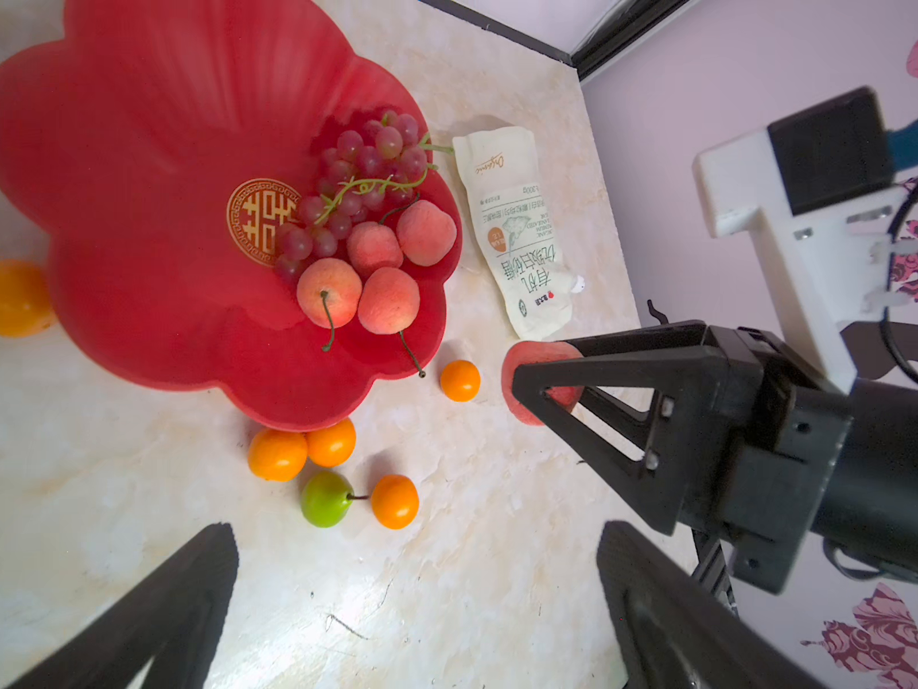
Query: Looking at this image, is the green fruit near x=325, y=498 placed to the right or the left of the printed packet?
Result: Left
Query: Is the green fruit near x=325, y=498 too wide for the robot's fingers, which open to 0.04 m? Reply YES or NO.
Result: NO
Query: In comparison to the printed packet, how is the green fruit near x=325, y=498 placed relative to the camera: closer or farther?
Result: Closer
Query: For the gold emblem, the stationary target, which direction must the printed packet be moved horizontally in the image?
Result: Left
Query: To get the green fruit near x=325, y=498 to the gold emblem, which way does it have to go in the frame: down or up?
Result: Up
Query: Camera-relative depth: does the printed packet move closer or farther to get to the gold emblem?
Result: Closer
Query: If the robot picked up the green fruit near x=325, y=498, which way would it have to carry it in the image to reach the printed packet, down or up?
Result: Up
